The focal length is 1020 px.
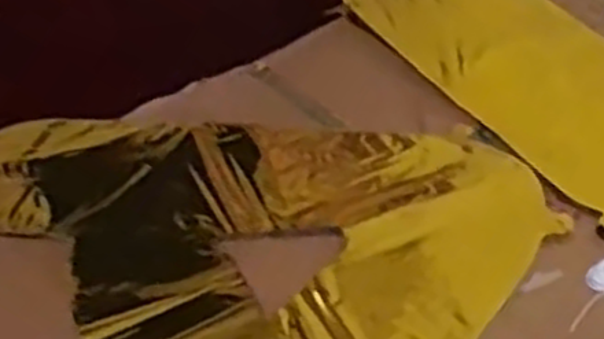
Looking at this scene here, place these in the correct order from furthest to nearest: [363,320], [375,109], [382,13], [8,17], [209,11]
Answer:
[209,11] → [8,17] → [382,13] → [375,109] → [363,320]

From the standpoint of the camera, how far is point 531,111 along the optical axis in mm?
688

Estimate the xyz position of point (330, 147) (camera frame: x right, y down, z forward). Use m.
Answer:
(0.019, -0.014, 0.675)

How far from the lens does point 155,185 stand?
660 mm

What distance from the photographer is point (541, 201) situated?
2.046 ft

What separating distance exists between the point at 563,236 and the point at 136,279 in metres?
0.26

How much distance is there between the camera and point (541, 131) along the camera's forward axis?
67.4 cm

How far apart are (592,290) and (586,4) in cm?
29.5

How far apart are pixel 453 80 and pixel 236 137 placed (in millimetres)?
164

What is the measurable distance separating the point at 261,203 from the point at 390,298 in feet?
0.35

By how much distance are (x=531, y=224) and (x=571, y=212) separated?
0.03 m

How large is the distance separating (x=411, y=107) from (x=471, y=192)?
3.79 inches

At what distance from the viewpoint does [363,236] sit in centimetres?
61.3

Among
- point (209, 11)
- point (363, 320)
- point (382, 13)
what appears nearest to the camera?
point (363, 320)

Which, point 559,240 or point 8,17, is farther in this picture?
point 8,17

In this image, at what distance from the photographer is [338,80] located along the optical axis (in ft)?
2.43

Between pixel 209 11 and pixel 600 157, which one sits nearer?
pixel 600 157

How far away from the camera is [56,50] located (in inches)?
40.89

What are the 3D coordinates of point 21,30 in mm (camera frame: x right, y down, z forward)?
(-266, -132, 993)

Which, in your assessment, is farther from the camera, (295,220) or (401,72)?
(401,72)

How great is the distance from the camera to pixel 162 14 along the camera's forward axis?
113.0cm

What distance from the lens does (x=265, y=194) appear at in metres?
0.64

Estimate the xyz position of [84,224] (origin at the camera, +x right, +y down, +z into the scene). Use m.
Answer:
(-0.134, 0.034, 0.640)
